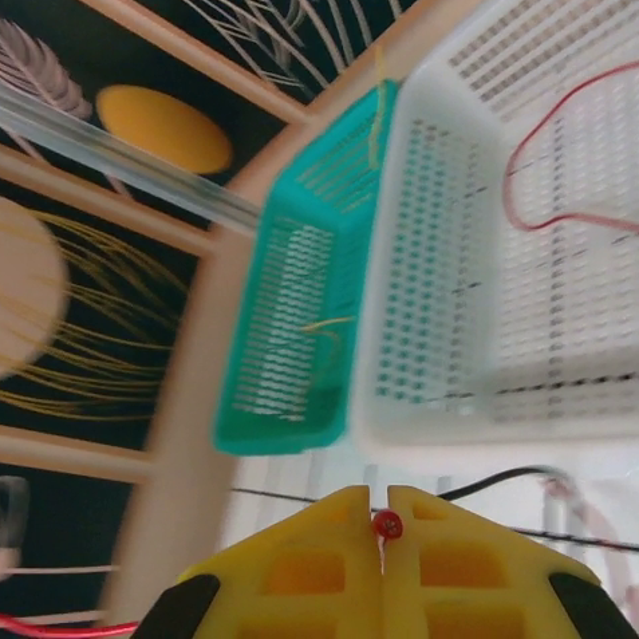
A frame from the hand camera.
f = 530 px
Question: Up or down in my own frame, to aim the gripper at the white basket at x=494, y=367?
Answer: down

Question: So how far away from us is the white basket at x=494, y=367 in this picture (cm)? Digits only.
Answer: 41.1

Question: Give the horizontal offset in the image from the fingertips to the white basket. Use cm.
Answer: right: 9.5

